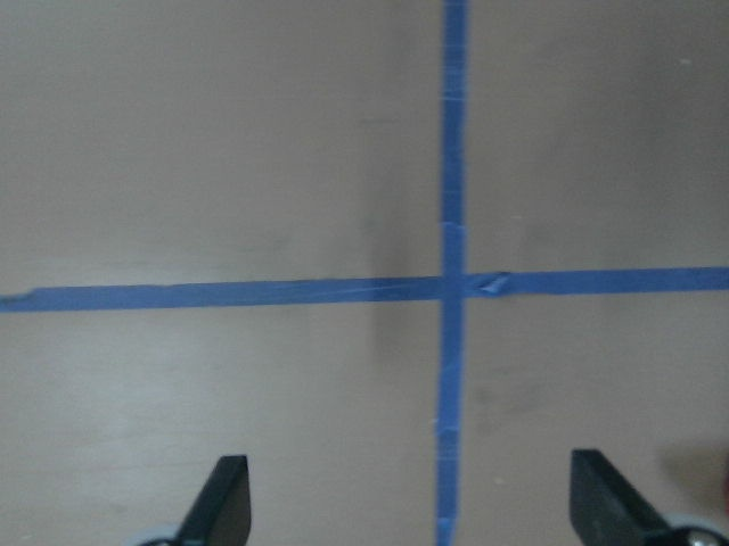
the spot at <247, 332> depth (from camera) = 22 cm.
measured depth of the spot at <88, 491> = 23 cm.
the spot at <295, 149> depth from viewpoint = 21 cm.
